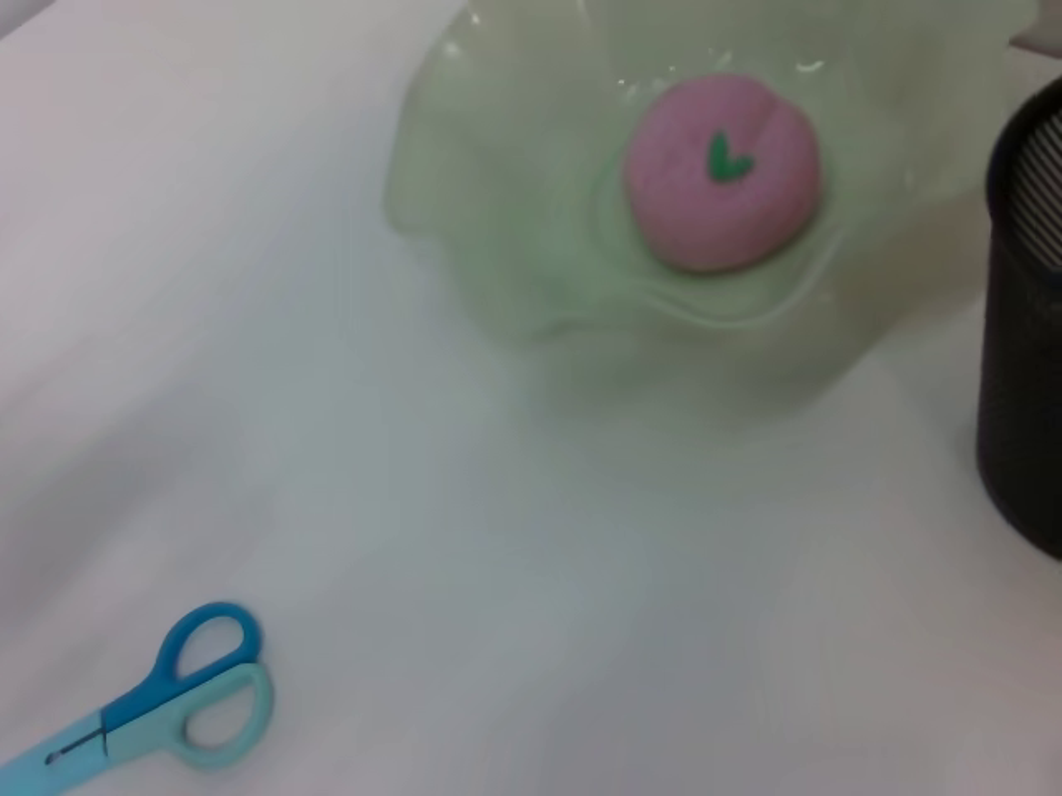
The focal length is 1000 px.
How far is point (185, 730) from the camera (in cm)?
31.3
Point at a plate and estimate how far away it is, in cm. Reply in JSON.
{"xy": [498, 216], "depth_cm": 37.5}
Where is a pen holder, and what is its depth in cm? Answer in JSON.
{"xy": [1023, 330], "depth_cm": 21.6}
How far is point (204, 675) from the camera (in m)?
0.318
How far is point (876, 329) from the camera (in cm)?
32.5
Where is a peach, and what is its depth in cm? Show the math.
Pixel: (719, 168)
Opposite edges: (626, 191), (818, 153)
Apparent span = √((818 − 626)² + (191 − 153)²) = 196 px
Real span ≈ 6.4 cm
Distance from the camera = focal length × real span ÷ apparent span = 1000 × 6.4 ÷ 196 = 32.7 cm
